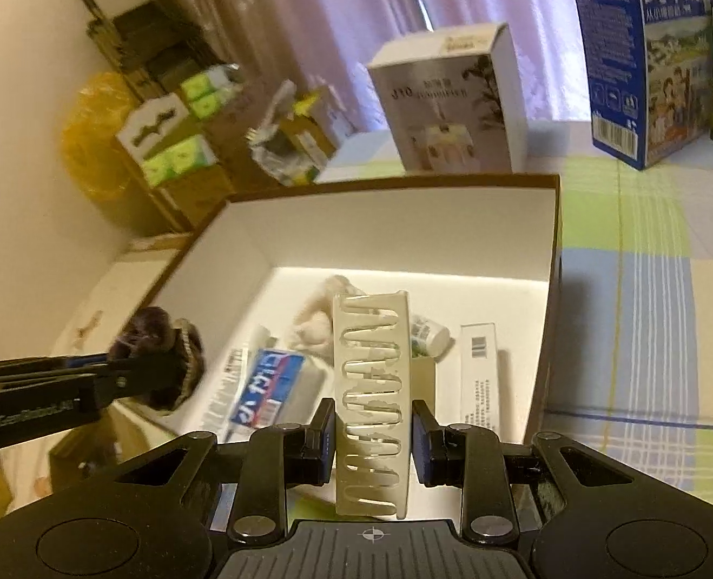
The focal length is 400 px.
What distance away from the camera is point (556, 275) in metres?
0.22

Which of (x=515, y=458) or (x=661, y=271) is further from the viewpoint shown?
(x=661, y=271)

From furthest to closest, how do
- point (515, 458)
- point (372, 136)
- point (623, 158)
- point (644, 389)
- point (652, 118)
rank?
point (372, 136)
point (623, 158)
point (652, 118)
point (644, 389)
point (515, 458)

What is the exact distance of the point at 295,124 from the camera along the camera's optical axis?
1.04 meters

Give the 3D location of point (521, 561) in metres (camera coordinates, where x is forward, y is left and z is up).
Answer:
(0.046, -0.024, -0.039)

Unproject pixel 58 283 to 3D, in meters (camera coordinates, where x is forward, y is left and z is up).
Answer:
(1.270, 1.166, 0.044)

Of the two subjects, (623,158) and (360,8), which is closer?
(623,158)

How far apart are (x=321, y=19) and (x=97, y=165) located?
0.99 metres

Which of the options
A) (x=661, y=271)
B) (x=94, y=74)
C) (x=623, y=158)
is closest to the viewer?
(x=661, y=271)

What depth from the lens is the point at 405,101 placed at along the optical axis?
0.40m

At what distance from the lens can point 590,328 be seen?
0.29 metres

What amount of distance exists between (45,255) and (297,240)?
1368mm

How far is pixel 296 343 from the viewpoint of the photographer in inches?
14.94

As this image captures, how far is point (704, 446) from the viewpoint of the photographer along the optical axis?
191 mm

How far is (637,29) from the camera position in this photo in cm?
27.2

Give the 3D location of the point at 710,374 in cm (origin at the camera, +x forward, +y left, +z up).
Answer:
(22.0, -27.5, -6.2)

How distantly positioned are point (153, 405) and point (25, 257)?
4.902 ft

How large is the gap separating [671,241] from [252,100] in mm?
1232

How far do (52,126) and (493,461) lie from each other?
173.3 cm

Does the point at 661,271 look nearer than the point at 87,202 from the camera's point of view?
Yes

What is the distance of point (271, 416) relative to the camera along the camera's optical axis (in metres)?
0.31

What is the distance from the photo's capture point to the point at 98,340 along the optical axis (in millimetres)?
1133

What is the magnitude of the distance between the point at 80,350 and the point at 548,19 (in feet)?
6.32
